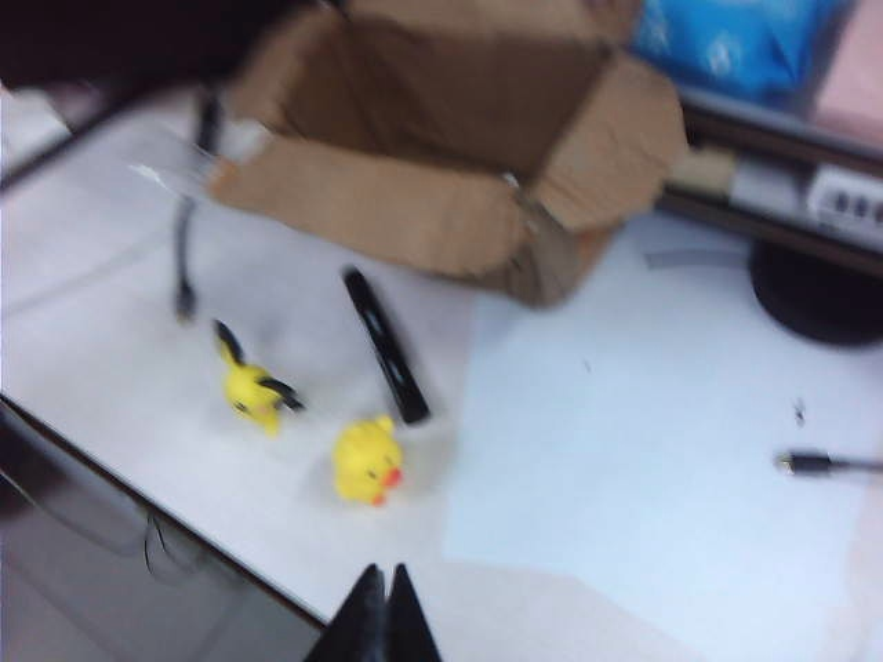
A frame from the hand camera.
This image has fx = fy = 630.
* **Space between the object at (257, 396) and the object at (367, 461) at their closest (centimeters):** 4.2
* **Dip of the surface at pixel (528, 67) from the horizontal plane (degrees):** 82
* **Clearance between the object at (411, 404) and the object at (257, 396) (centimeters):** 5.5
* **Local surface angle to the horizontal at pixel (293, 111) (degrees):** 83
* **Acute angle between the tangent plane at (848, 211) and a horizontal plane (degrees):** 81
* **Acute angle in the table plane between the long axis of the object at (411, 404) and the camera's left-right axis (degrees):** 68
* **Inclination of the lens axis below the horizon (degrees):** 52
